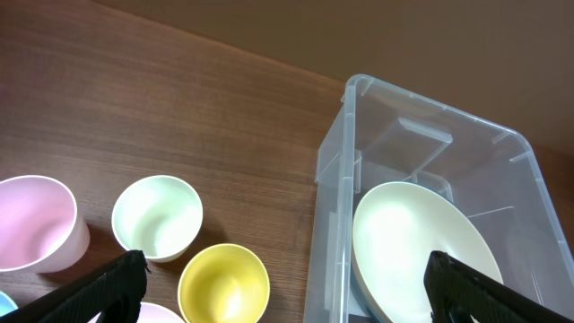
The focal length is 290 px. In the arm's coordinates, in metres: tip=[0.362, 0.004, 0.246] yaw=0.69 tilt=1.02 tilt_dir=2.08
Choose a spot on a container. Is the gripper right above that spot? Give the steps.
Container: pixel (401, 138)
Spot straight below the gripper: (218, 312)
Error right in the picture ~ 0.223 m
Error up in the picture ~ 0.223 m
Picture right, in the arm's axes = (cos(yaw), sin(yaw)) = (cos(0.69), sin(0.69)) = (0.771, 0.637)
Picture up, in the arm's axes = (-sin(yaw), cos(yaw)) = (-0.637, 0.771)
Move = error right * picture right + error up * picture up = 0.223 * (0.771, 0.637) + 0.223 * (-0.637, 0.771) = (0.030, 0.314) m
Goal = tip + move = (0.362, 0.004) + (0.030, 0.314) = (0.392, 0.318) m
Distance to move = sqrt(0.030**2 + 0.314**2) = 0.315 m
Lined up (within 0.02 m)? 0.315 >= 0.02, so no
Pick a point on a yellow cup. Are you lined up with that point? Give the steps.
Yellow cup: pixel (224, 281)
Spot straight below the gripper: (218, 312)
Error right in the picture ~ 0.001 m
Error up in the picture ~ 0.030 m
Picture right, in the arm's axes = (cos(yaw), sin(yaw)) = (cos(0.69), sin(0.69)) = (0.771, 0.637)
Picture up, in the arm's axes = (-sin(yaw), cos(yaw)) = (-0.637, 0.771)
Move = error right * picture right + error up * picture up = 0.001 * (0.771, 0.637) + 0.030 * (-0.637, 0.771) = (-0.018, 0.024) m
Goal = tip + move = (0.362, 0.004) + (-0.018, 0.024) = (0.344, 0.028) m
Distance to move = sqrt((-0.018)**2 + 0.024**2) = 0.030 m
Lined up (within 0.02 m)? 0.030 >= 0.02, so no
